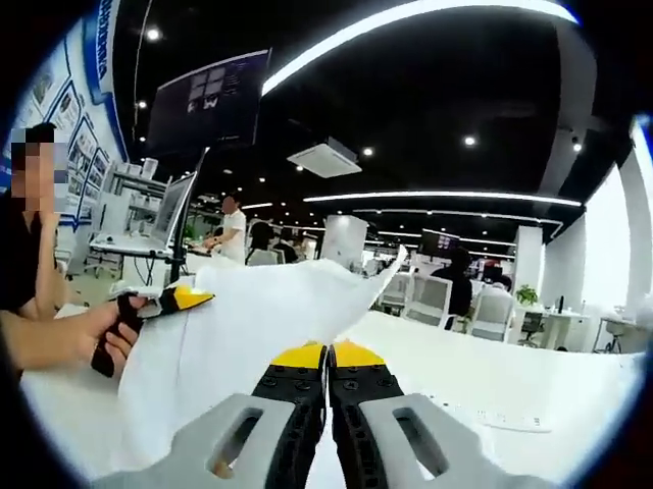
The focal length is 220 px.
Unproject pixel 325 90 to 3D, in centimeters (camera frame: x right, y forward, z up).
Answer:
(-1.2, 214.5, 195.8)

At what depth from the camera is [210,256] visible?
6.502ft

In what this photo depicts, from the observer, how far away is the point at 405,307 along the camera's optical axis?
2.188 m

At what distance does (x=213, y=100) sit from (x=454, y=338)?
3.987ft

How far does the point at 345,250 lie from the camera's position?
228.62 inches

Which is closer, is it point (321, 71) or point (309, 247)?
point (321, 71)

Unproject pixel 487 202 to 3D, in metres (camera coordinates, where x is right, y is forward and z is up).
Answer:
(3.693, 3.866, 1.047)

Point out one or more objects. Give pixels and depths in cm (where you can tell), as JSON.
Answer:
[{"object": "white table", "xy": [510, 381]}, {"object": "stand", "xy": [179, 247], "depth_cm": 62.8}]

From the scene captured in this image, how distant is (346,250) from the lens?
229.08 inches

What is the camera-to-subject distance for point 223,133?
56.1 cm

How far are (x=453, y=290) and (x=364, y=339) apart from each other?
1.678 metres

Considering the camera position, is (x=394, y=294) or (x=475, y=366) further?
(x=394, y=294)

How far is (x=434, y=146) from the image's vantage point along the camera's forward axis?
277.5 centimetres

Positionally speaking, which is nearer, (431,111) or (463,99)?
(463,99)

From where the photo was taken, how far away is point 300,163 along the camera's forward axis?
3.556 metres

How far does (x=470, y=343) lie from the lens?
591 millimetres

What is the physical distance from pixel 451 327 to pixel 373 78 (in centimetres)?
284.6

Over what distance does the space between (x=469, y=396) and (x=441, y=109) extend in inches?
114.56
